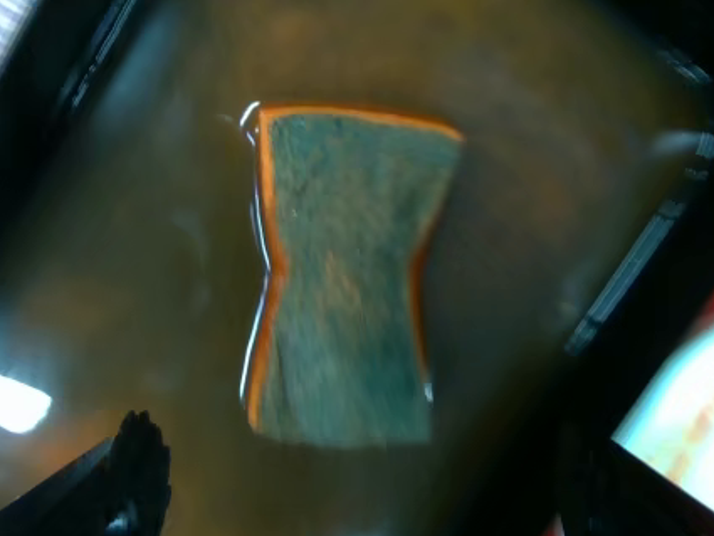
(1) Depth reading at the surface at x=644, y=78?
Solution: Approximately 17.8 cm.
(2) Depth to the surface at x=74, y=387, please.
Solution: Approximately 17.0 cm.
(3) Distance of the surface at x=330, y=404 from the lens?
Solution: Approximately 15.8 cm.
(4) Tell me the distance from the viewpoint to the surface at x=178, y=303.
Solution: Approximately 17.0 cm.
(5) Calculate the distance from the surface at x=644, y=78 to the surface at x=330, y=404.
Solution: Approximately 14.7 cm.
(6) Find the real distance, not the image one, between the surface at x=111, y=427 and the surface at x=74, y=387.
Solution: Approximately 1.7 cm.
(7) From the camera, how far is the surface at x=242, y=432?
Solution: Approximately 18.2 cm.
(8) Camera distance of the surface at x=382, y=514?
Solution: Approximately 19.8 cm.
